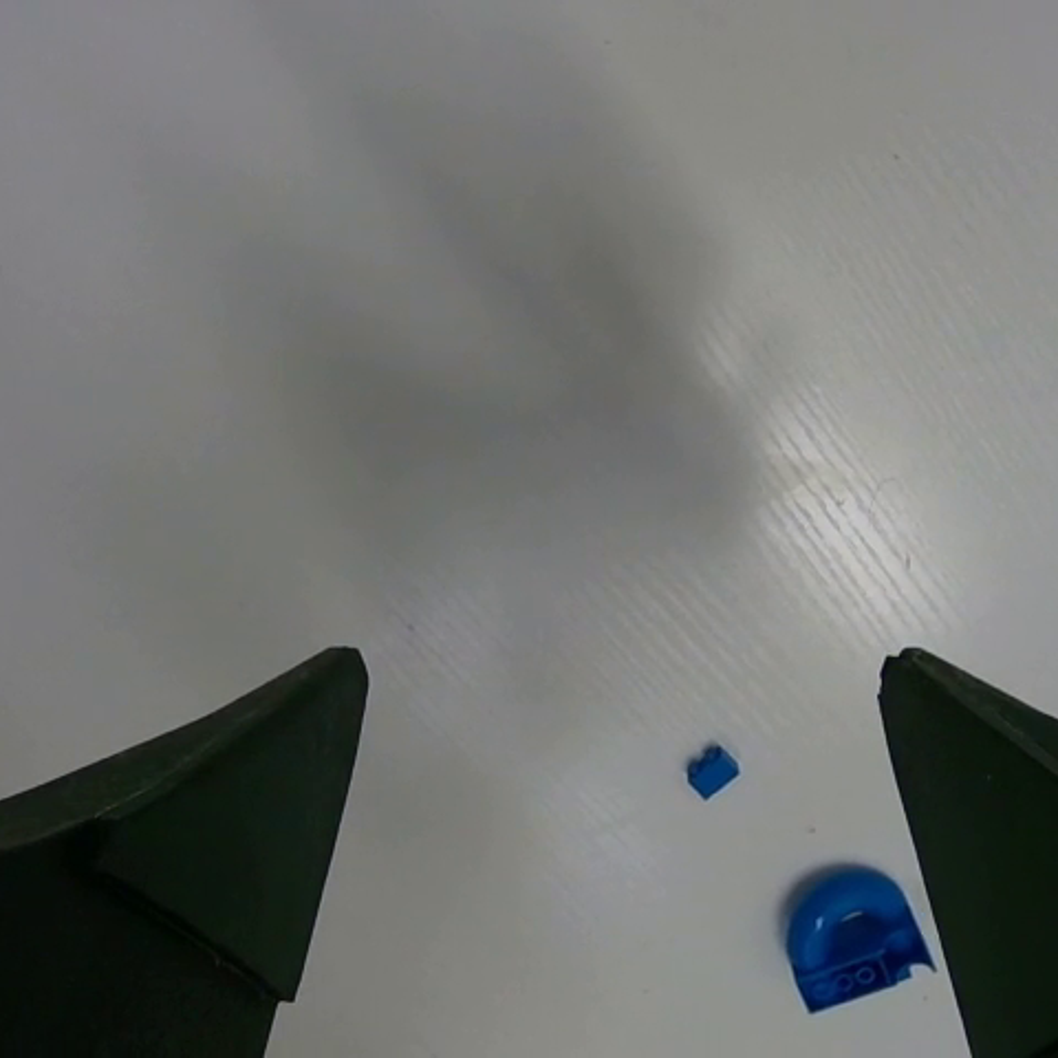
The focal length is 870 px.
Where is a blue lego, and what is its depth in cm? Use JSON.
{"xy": [854, 935], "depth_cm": 30.6}
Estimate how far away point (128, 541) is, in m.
0.285
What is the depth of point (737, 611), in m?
0.290
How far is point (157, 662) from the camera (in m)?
0.296
